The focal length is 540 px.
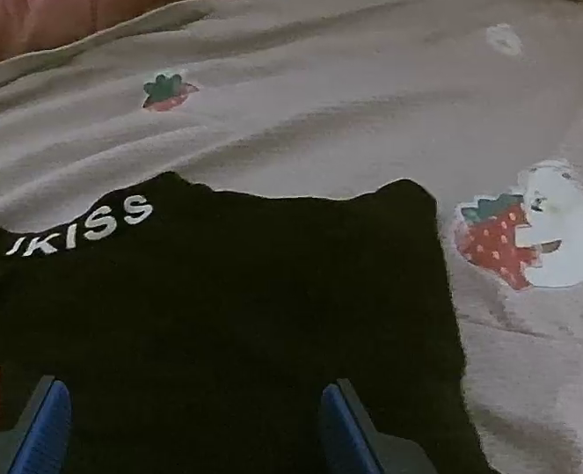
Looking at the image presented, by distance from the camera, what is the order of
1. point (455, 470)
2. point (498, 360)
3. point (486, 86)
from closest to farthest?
point (455, 470) < point (498, 360) < point (486, 86)

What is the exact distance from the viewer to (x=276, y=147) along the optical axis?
33.9 centimetres

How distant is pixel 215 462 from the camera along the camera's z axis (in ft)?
0.574

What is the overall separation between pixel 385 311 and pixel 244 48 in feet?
1.048

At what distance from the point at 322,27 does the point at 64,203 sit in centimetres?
27.6

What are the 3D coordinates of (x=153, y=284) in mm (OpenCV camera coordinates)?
(-67, 23, 256)

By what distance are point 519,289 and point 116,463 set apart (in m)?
0.189

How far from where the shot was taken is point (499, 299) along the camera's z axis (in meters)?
0.234

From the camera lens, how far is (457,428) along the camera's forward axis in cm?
17.3

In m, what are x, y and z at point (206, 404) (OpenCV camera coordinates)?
(-0.031, 0.064, 0.197)

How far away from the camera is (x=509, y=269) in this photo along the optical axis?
0.806 ft

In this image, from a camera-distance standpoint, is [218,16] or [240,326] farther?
[218,16]

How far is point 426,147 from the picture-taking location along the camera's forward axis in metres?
0.322

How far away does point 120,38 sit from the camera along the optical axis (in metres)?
0.486

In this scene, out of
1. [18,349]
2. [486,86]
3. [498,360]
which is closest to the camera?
[498,360]

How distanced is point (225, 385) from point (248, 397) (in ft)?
0.039

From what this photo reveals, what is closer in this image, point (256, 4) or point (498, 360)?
point (498, 360)

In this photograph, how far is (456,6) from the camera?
44.1cm

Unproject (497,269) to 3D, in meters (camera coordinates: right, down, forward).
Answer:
(0.100, 0.015, 0.247)

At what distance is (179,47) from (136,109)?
0.094 metres

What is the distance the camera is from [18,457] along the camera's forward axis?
0.267 ft

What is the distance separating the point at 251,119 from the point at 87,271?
0.160 metres

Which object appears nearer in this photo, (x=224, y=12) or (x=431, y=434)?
(x=431, y=434)
